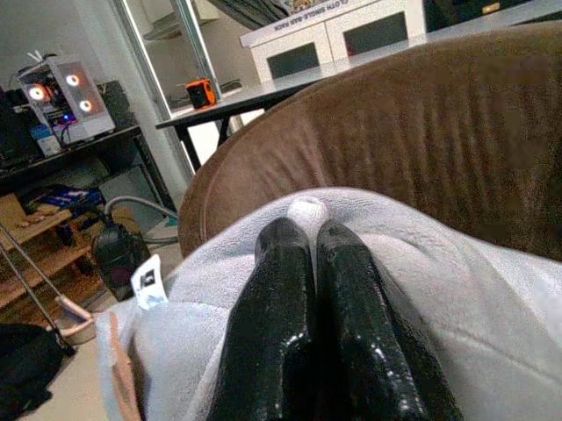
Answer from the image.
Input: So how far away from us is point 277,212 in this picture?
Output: 11.2 cm
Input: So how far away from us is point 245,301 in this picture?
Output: 6.5 cm
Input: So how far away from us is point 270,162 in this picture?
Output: 68.0 cm
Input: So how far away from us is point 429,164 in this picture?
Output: 61.6 cm
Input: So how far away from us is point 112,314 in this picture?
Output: 13.9 cm
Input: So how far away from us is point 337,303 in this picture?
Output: 6.5 cm
